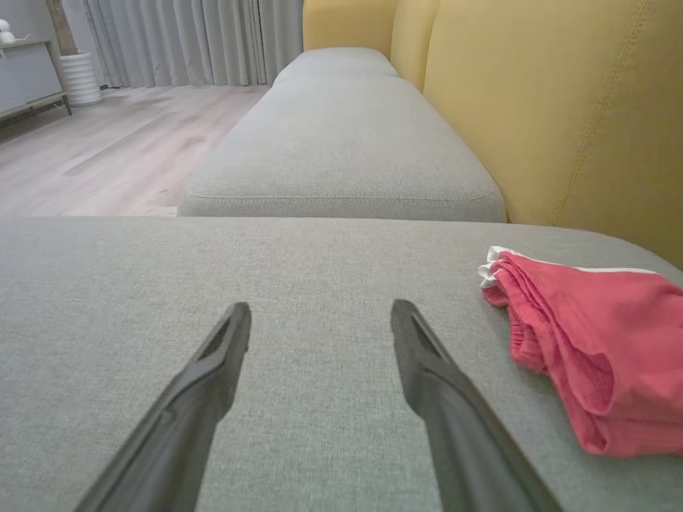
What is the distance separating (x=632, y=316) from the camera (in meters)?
0.234

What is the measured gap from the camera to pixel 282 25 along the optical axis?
127.90 inches

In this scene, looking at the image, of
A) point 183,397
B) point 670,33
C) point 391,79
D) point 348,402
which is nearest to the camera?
point 183,397

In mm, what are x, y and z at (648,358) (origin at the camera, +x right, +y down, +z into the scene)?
(174, 58, 201)

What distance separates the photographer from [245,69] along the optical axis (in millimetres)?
3417

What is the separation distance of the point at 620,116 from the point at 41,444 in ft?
2.134

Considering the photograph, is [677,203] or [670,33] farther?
[677,203]

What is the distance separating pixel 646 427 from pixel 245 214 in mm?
517

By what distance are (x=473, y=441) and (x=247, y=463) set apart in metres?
0.150

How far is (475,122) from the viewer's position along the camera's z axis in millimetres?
824

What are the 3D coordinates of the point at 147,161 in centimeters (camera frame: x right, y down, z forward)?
(-95.5, -46.9, 168.9)

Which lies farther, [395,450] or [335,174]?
[335,174]

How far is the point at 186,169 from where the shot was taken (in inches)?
62.75

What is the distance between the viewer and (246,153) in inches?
25.69

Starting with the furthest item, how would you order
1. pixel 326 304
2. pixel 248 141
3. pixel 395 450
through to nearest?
pixel 248 141, pixel 326 304, pixel 395 450

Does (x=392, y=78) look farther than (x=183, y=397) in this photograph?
Yes

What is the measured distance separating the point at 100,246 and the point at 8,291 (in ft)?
0.294

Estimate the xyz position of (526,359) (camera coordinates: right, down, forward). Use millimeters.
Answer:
(113, 64, 217)

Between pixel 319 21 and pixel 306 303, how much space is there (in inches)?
107.56

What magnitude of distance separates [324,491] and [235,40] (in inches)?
153.11

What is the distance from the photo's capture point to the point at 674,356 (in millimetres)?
207

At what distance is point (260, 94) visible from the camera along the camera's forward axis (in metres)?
3.057

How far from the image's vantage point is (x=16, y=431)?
17.5 cm
